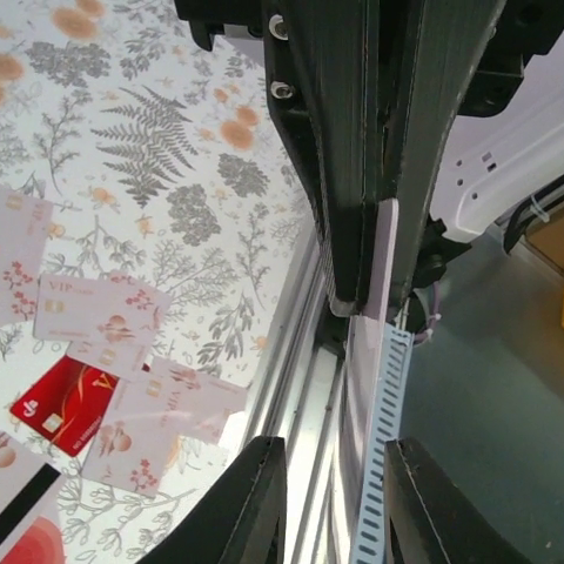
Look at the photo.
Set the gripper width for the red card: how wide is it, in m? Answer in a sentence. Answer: The true width of the red card is 0.051m.
